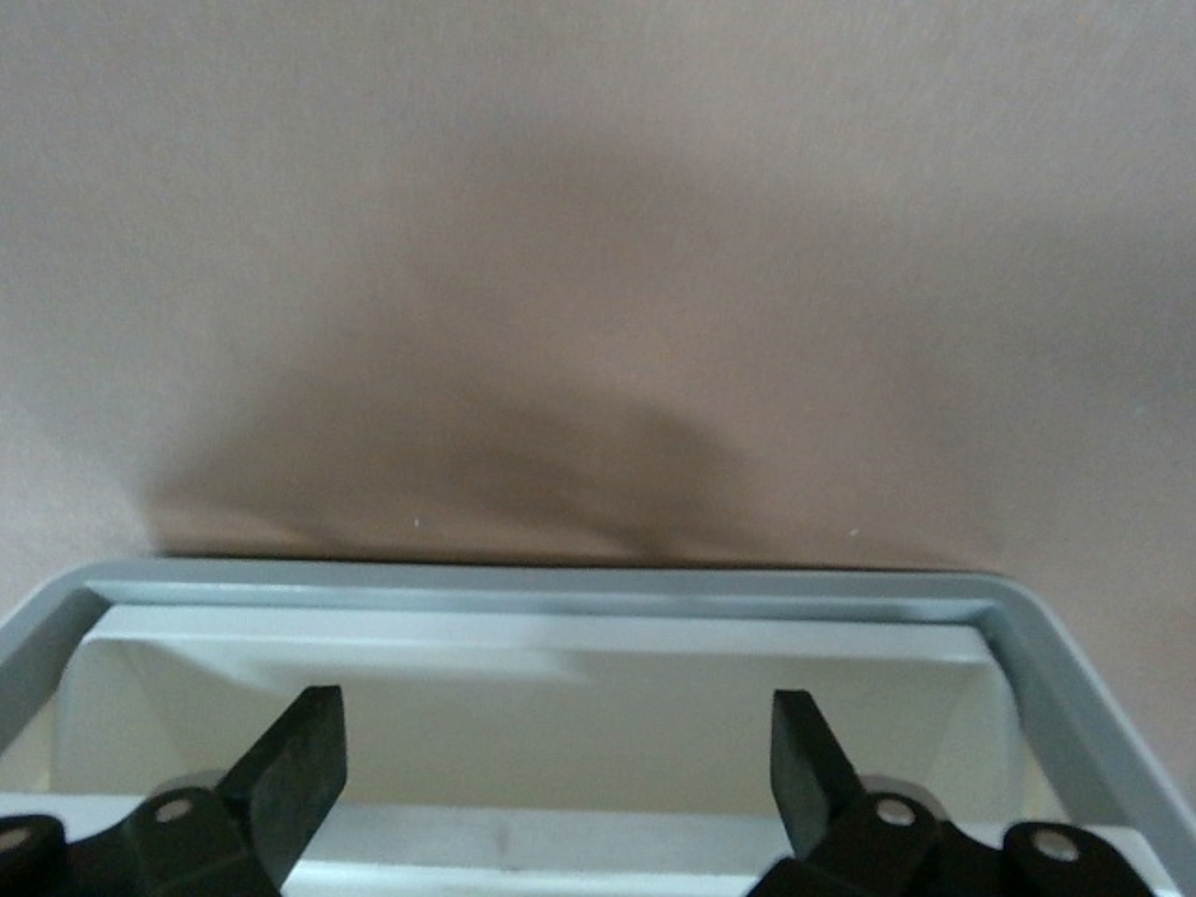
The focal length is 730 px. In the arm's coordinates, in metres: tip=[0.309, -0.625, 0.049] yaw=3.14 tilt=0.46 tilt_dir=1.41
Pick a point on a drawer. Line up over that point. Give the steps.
Drawer: at (544, 643)
Where the gripper would land: (571, 639)
Gap right in the picture ≈ -0.007 m
Gap up in the picture ≈ 0.000 m
Picture right, in the arm's axes = (cos(yaw), sin(yaw)) = (cos(3.14), sin(3.14)) = (-1.000, 0.002)
Picture up, in the arm's axes = (-sin(yaw), cos(yaw)) = (-0.002, -1.000)
Move = gap right × picture right + gap up × picture up = -0.007 × (-1.000, 0.002) + 0.000 × (-0.002, -1.000) = (0.007, 0.000) m
New position = tip + move = (0.309, -0.625) + (0.007, 0.000) = (0.316, -0.625) m
Distance to move = √(0.007² + 0.000²) = 0.007 m
Already lined up (within 0.02 m)? 0.007 < 0.02, so yes
